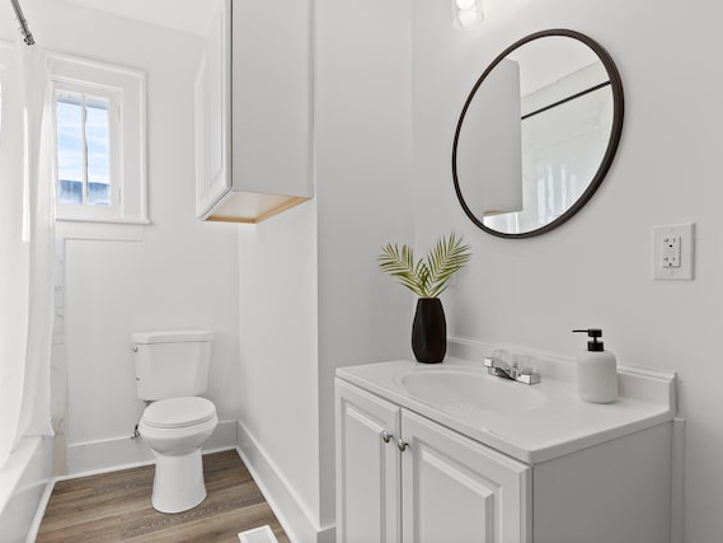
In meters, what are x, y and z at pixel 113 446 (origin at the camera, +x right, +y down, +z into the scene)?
(-1.38, 0.98, 2.38)

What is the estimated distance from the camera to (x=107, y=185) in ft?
8.13

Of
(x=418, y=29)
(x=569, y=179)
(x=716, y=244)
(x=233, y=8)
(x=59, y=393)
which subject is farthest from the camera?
(x=59, y=393)

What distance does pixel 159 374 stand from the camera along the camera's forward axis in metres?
2.35

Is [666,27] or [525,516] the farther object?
[666,27]

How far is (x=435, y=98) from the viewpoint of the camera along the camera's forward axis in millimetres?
1689

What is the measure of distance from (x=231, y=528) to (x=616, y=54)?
2.17 meters

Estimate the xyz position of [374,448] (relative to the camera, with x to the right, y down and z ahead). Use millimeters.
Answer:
(33, 467, 1150)

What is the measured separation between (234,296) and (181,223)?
0.55 meters

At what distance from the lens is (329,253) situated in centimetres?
163

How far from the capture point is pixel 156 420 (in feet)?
6.45

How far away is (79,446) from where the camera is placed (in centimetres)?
231

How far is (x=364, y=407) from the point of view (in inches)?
47.6

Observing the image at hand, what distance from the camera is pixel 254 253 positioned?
7.89 feet

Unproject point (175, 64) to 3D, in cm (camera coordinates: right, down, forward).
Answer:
(-111, -124, 256)

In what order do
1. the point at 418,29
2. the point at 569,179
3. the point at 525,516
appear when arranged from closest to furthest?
the point at 525,516 → the point at 569,179 → the point at 418,29

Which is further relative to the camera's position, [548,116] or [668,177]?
[548,116]

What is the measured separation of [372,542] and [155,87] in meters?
2.57

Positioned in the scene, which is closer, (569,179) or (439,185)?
(569,179)

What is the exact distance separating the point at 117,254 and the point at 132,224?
0.63ft

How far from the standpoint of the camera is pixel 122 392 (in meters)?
2.42

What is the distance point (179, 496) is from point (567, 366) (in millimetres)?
1787

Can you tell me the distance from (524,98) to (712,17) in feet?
1.54
